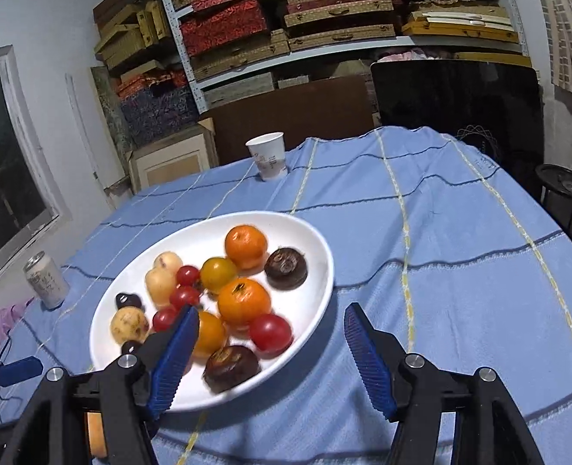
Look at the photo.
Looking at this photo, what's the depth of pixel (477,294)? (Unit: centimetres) 18 centimetres
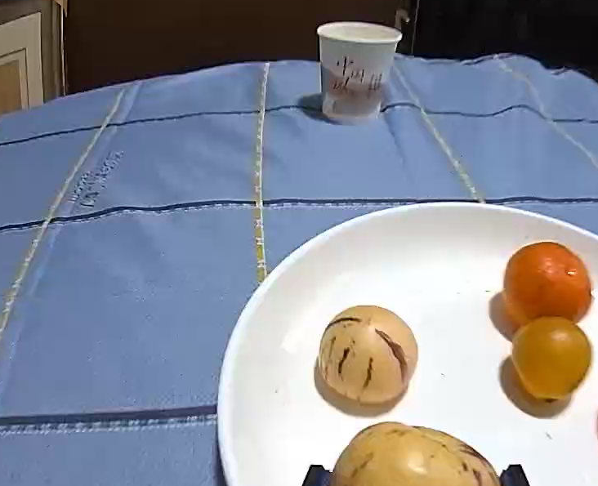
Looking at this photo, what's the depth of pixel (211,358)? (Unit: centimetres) 24 centimetres
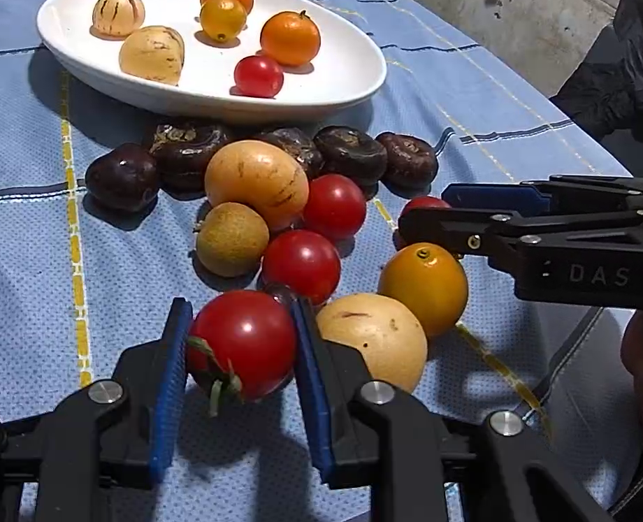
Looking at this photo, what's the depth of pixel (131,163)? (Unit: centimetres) 16 centimetres
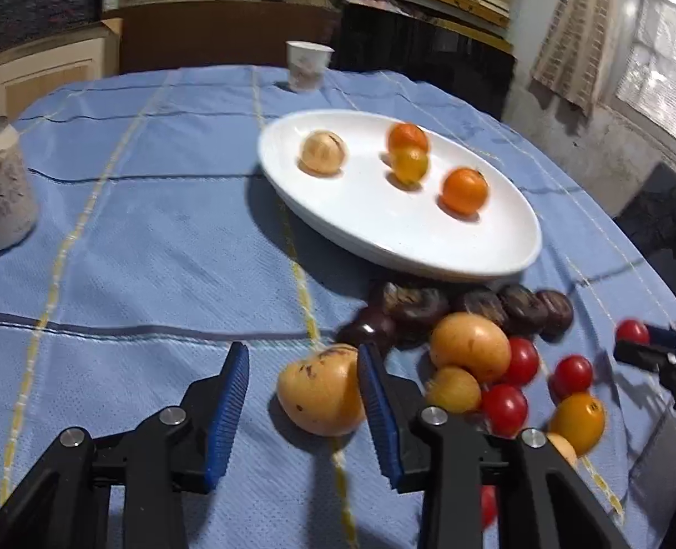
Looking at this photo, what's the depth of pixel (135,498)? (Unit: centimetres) 4 centimetres
